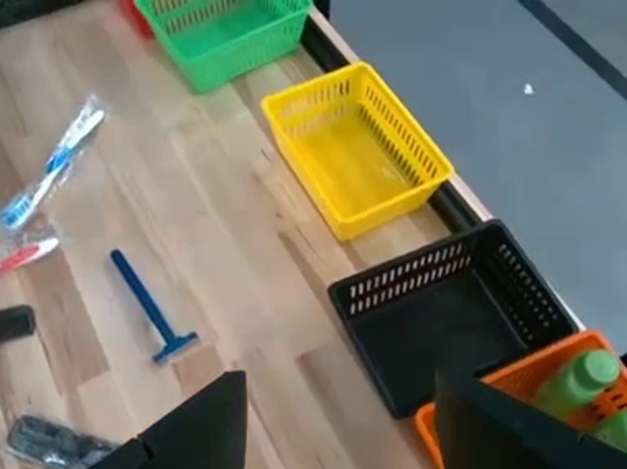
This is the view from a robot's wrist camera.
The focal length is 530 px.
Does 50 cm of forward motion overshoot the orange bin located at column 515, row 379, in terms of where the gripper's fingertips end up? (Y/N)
Y.
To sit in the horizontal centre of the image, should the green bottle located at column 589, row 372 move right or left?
left
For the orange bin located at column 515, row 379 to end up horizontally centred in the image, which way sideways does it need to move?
left
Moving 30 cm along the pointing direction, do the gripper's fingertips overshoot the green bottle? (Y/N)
Y.
